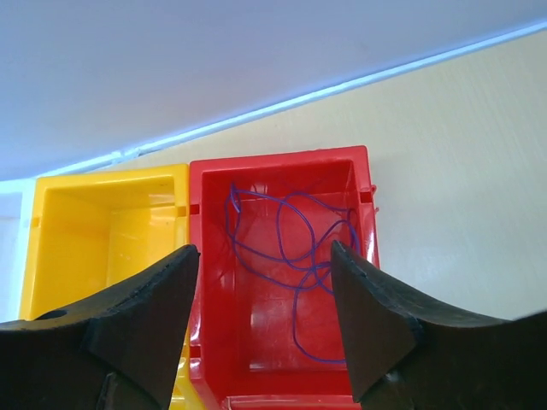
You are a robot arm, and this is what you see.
distance between the red bin at column 278, row 164 and point column 480, row 284: 0.185 metres
point column 143, row 102 depth: 0.268 metres
the red bin at column 278, row 164 z-depth: 0.228 metres
